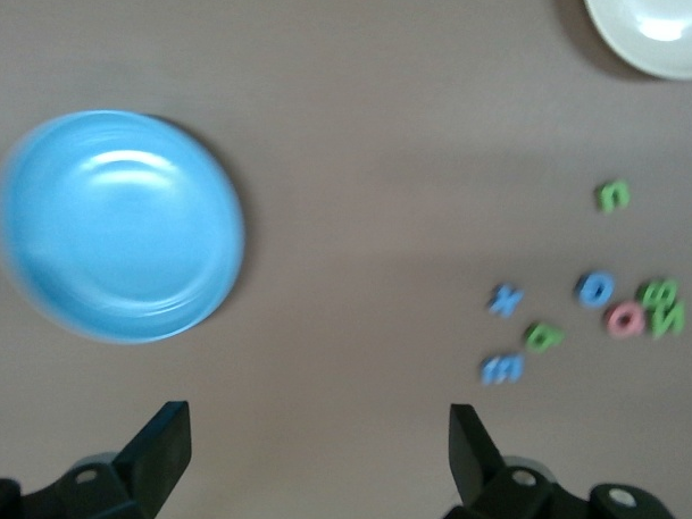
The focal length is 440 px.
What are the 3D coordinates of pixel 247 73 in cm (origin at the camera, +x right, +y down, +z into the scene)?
(-8.1, -15.4, 36.3)

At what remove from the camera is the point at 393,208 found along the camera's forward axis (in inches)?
15.68

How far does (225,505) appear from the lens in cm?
47.9

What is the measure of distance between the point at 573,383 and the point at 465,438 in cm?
39.7

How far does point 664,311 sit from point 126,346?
20.83 inches

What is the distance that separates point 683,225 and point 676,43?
0.533ft

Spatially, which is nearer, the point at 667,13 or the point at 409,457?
the point at 667,13

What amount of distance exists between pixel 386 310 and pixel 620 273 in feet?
0.761

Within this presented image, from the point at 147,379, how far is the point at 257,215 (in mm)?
202

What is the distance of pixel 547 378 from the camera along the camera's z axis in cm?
45.5

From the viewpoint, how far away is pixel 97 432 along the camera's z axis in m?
0.447

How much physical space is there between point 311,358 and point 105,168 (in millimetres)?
253

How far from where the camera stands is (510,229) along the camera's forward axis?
40.9cm

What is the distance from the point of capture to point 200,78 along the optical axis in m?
0.362

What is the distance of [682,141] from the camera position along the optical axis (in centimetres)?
39.4

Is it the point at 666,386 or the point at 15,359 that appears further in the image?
the point at 666,386

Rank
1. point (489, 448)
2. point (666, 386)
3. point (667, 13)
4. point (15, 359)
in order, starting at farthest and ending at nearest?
1. point (666, 386)
2. point (15, 359)
3. point (667, 13)
4. point (489, 448)

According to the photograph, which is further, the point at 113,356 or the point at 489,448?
the point at 113,356

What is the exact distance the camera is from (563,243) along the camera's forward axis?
41.5cm

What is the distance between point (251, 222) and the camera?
0.396 m

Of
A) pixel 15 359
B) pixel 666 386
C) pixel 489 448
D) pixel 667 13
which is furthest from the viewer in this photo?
pixel 666 386

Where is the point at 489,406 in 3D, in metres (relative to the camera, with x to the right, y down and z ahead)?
(0.151, 0.154, 0.460)

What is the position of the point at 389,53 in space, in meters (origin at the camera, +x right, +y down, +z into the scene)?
(0.036, -0.170, 0.363)
